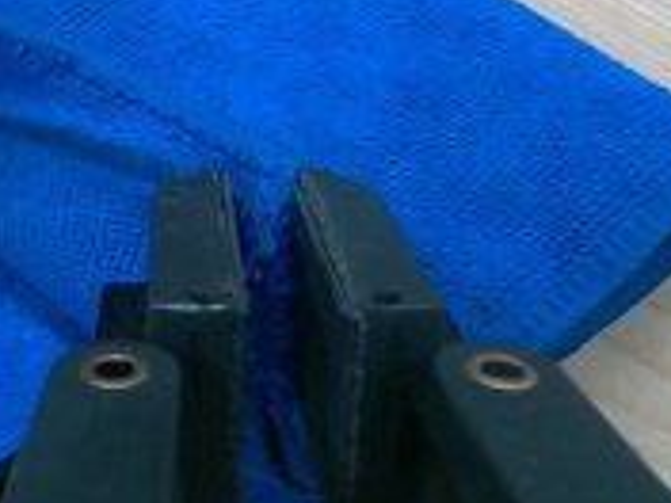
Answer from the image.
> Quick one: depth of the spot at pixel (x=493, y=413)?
approximately 66 mm
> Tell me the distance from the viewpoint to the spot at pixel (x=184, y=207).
approximately 94 mm
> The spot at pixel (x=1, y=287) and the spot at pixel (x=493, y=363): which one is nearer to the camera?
the spot at pixel (x=493, y=363)
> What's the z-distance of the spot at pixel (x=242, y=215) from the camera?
approximately 101 mm
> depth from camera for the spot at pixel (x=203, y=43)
approximately 175 mm
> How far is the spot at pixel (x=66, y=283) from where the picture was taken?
approximately 120 mm
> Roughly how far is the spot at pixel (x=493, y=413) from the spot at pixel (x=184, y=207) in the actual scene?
approximately 43 mm
